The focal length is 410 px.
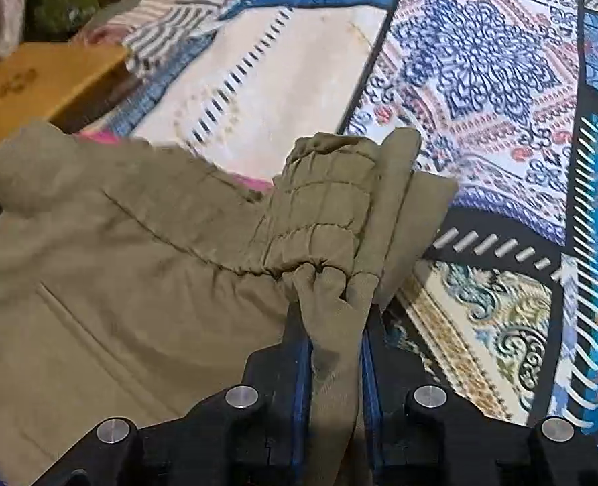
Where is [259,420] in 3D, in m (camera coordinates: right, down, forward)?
(-0.008, 0.035, 0.076)

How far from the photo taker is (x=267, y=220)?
0.163m

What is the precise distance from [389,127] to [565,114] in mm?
141

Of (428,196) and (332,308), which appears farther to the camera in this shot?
(428,196)

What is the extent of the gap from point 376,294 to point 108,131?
0.305 m

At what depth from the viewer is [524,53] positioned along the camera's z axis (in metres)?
0.279

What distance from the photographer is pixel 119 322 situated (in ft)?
0.507

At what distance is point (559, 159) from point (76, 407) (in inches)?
12.21

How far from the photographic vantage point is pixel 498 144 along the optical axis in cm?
25.3

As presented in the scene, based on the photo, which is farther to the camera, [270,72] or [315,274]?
[270,72]

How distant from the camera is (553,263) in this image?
17.0 cm

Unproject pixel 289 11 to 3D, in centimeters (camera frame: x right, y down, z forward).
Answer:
(-1.2, -22.6, 35.9)

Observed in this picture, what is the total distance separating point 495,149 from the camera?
251mm

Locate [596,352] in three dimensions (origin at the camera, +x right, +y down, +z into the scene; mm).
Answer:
(120, 48, 133)

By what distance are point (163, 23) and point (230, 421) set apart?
73.8cm

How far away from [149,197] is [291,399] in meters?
0.146

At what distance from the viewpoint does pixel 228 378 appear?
131mm

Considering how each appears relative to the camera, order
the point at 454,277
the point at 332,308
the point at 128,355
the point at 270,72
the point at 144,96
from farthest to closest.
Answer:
the point at 144,96 > the point at 270,72 > the point at 454,277 > the point at 128,355 > the point at 332,308

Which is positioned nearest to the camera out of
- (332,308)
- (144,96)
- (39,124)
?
(332,308)

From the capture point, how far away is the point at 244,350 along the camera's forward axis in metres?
0.137

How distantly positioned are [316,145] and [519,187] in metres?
0.135

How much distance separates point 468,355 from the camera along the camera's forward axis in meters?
0.142

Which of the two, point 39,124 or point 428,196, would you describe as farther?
point 39,124
